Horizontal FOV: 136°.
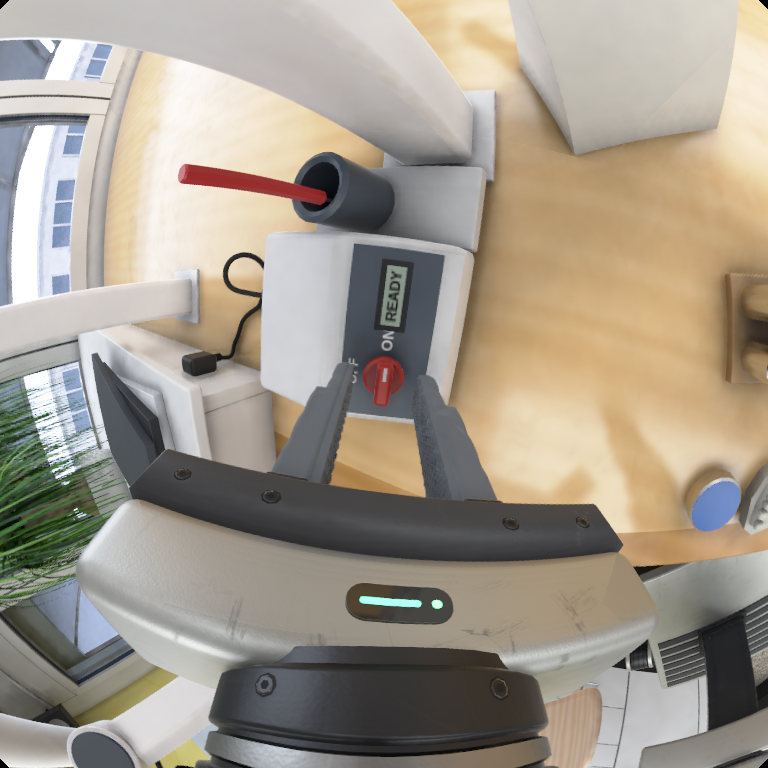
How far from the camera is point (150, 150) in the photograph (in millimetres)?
491

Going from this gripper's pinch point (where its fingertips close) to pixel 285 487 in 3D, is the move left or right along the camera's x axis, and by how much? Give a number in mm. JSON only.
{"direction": "left", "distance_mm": 24}

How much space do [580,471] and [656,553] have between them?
129 millimetres

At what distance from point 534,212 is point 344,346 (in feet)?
0.57

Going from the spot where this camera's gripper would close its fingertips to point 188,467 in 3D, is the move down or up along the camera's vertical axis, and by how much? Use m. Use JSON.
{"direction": "down", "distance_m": 0.020}

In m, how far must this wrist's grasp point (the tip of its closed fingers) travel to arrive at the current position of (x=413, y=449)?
0.12

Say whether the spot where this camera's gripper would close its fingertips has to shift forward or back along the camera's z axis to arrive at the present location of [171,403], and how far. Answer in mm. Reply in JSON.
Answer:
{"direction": "forward", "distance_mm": 96}

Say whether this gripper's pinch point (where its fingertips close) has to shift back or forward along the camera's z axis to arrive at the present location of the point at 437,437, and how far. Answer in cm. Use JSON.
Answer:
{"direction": "back", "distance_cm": 7.7}

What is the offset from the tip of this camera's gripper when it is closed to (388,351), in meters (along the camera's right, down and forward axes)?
(0.003, -0.024, 0.013)

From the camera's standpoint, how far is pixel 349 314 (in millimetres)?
212

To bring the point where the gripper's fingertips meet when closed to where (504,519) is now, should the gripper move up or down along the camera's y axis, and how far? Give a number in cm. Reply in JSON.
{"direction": "down", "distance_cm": 3.3}

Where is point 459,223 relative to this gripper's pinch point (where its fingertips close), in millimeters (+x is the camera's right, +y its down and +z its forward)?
(54, -117, 0)

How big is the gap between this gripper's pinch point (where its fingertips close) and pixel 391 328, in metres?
0.04

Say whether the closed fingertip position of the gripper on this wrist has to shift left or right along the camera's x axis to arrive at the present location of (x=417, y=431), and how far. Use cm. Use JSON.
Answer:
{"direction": "right", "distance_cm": 1.9}

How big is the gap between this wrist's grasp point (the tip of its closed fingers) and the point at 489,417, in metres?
0.11

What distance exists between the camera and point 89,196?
681mm

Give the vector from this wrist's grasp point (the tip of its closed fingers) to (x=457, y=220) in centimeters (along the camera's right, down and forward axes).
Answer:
(5.3, -11.9, 0.0)

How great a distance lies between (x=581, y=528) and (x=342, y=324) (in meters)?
0.19

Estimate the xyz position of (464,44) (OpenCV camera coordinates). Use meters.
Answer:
(0.073, -0.308, 0.169)

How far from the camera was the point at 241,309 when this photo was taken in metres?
0.40
